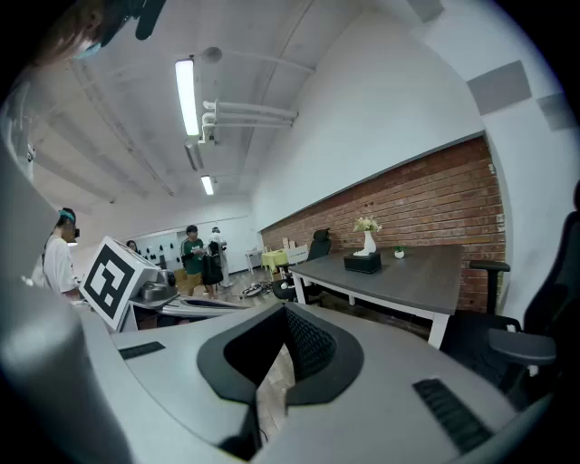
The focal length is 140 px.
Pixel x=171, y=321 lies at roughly 0.10 m from the camera.
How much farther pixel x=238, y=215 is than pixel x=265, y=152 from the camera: 1.96 m.
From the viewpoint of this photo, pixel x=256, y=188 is 4.23 m away.
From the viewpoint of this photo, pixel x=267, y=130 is 2.27 m away.
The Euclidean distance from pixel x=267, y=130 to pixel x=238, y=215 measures 3.32 m.
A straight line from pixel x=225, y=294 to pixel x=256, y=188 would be 3.25 m long.
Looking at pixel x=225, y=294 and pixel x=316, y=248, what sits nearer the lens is pixel x=316, y=248.
